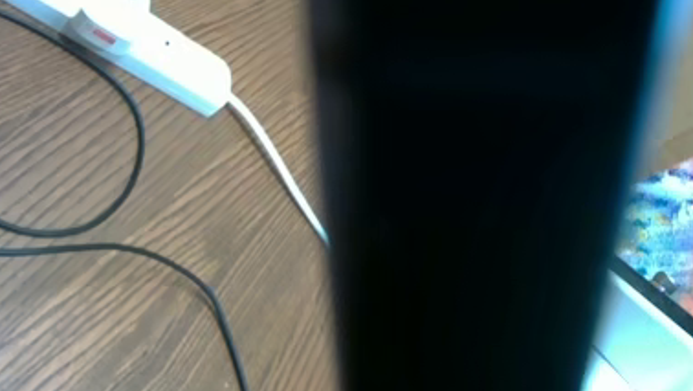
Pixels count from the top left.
Query: the depth at the surface at <6, 373>?
Result: Approximately 15.7 inches
Query: Looking at this photo, what's the depth of the surface at <94, 206>?
Result: Approximately 19.2 inches
Query: Which lies at the greater depth: the surface at <241, 368> or the surface at <692, 92>?
Result: The surface at <692, 92>
Query: Let me know the depth of the surface at <235, 311>.
Result: Approximately 21.1 inches
